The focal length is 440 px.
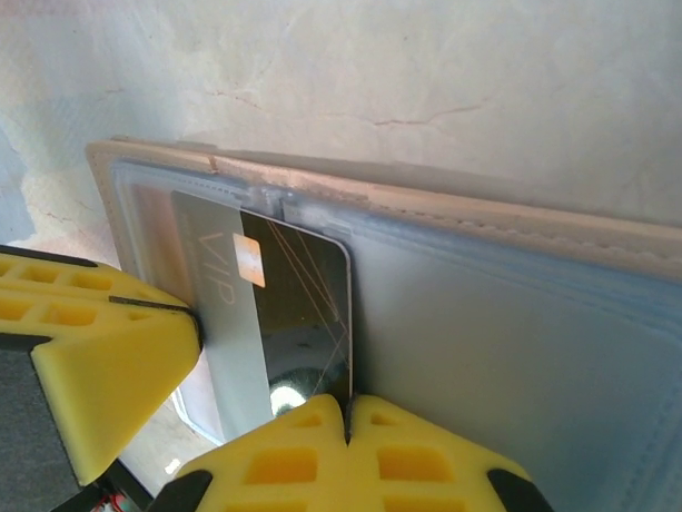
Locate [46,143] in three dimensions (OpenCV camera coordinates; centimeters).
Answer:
(-10.7, -4.1, 15.8)

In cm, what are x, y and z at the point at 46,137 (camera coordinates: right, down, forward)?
(-10.6, -4.3, 15.5)

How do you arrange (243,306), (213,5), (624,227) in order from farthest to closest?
(243,306) > (213,5) > (624,227)

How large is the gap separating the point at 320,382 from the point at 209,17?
7.6 cm

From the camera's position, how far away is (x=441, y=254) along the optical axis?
7.1cm

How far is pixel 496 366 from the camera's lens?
7.3cm

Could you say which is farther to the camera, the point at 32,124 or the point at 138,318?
the point at 32,124

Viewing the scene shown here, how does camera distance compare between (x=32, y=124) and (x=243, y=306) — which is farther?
(x=32, y=124)

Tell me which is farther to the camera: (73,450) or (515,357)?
(73,450)

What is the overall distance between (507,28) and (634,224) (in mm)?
28

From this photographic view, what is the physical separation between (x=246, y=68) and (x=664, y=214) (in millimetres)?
69

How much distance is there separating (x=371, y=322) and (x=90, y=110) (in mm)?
104

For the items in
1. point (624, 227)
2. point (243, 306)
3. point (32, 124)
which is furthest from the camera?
point (32, 124)

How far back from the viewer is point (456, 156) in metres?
0.062

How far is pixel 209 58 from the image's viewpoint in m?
0.086

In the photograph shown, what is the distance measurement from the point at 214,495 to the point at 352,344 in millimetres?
37

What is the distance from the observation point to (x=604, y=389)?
2.47 inches

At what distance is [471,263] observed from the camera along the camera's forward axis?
6.8 centimetres

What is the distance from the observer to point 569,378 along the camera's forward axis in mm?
66

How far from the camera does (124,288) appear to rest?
11.8 centimetres

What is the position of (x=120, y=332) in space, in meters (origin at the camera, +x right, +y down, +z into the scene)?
(-0.049, 0.017, 0.097)

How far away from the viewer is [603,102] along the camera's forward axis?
0.160ft

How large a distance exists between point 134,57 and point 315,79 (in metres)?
0.056
